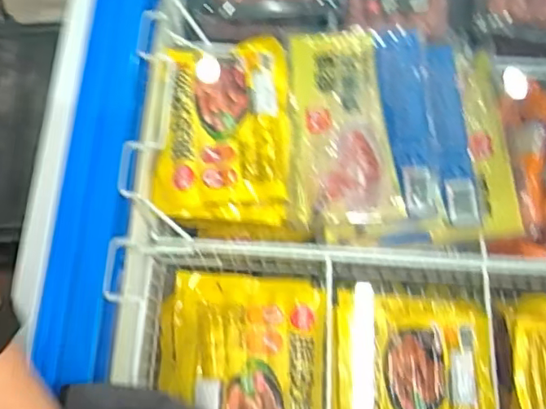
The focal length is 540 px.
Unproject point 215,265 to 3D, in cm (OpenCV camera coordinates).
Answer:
(-7.6, 8.0, 70.9)

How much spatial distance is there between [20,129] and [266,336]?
1.466 ft

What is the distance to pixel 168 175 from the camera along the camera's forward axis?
64.4 centimetres

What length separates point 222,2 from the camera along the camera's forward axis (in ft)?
2.414

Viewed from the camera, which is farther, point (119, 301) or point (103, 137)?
point (103, 137)

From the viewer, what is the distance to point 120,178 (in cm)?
57.8

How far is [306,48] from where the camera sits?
71.6cm

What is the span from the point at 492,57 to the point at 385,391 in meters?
0.474

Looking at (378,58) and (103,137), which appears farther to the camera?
(378,58)

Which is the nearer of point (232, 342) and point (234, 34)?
point (232, 342)

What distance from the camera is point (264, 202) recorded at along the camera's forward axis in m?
0.639

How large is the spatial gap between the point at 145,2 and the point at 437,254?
0.478 m

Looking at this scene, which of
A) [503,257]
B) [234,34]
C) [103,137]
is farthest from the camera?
[234,34]

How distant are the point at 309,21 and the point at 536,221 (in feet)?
1.309

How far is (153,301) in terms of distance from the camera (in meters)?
0.686

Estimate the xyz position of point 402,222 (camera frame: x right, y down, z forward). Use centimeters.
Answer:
(15.7, 2.2, 64.9)

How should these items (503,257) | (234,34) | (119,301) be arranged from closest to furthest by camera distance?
1. (119,301)
2. (503,257)
3. (234,34)

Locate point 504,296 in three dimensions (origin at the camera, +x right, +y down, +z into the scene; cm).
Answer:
(34.5, 13.8, 80.0)

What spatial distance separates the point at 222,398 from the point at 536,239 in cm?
42.6

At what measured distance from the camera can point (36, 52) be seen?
774 mm

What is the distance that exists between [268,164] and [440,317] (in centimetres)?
27.3

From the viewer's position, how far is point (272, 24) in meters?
0.751

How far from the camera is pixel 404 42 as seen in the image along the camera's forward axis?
2.358ft
